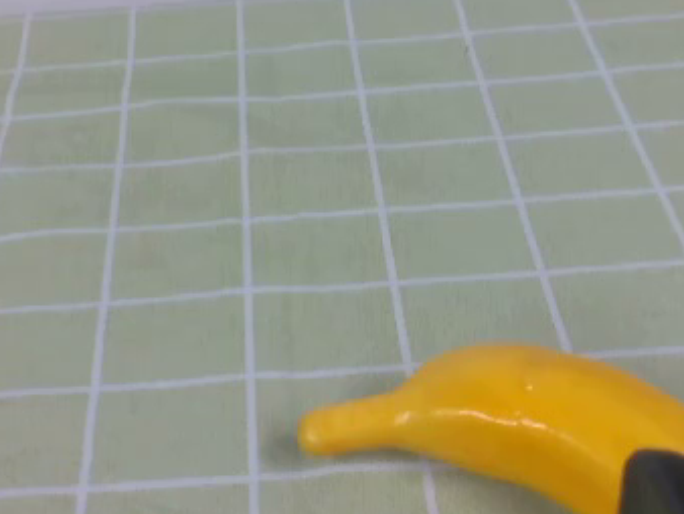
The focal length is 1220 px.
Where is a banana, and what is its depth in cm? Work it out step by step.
Pixel: (553, 421)
Opposite edges: (507, 481), (546, 349)
Size in pixels = √((546 - 507)² + (481 - 349)²) = 138 px
Physical size ≈ 3.7 cm
Distance from the camera = focal length · physical size / size in pixels = 1220 · 3.7 / 138 = 32.7 cm
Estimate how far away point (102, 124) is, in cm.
50.1
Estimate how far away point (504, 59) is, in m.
0.510
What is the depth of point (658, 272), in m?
0.401
